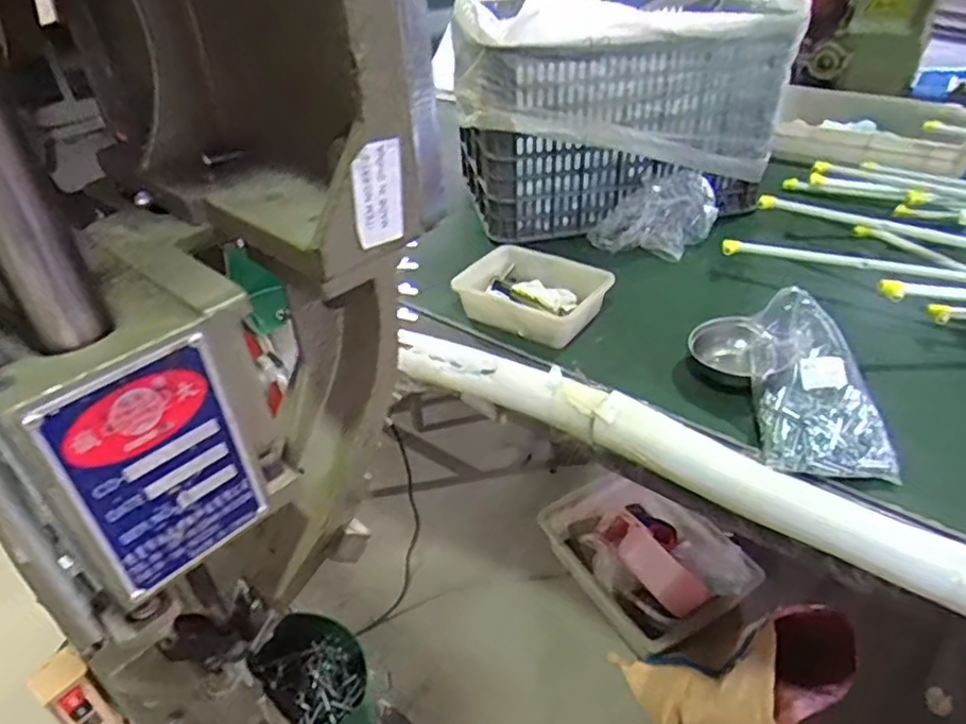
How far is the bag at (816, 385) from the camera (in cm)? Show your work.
Edge pixels: (783, 287), (856, 479)
Physical span ≈ 27.0 cm
Span in the image = √((856 − 783)² + (479 − 287)²) = 205 px
Focal length ≈ 680 px
Distance from the camera = focal length × physical span ÷ span in the image = 680 × 27.0 ÷ 205 = 89.6 cm
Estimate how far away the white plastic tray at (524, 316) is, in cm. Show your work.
Edge pixels: (463, 270), (597, 315)
Physical span ≈ 24.8 cm
Span in the image = √((597 − 463)² + (315 − 270)²) = 141 px
Distance from the camera = focal length × physical span ÷ span in the image = 680 × 24.8 ÷ 141 = 119.6 cm
